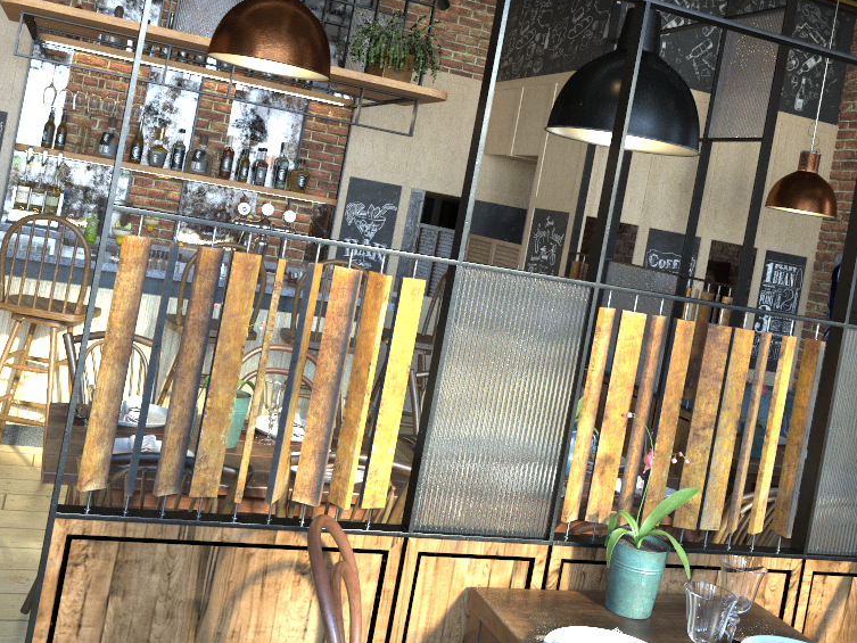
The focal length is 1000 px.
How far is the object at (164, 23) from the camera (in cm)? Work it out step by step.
Edges: (164, 16), (168, 61)
Physical size ≈ 29.2 cm
Size in pixels = √((168 - 164)² + (61 - 16)²) = 45 px
Depth = focal length · physical size / size in pixels = 1000 · 29.2 / 45 = 648.9 cm
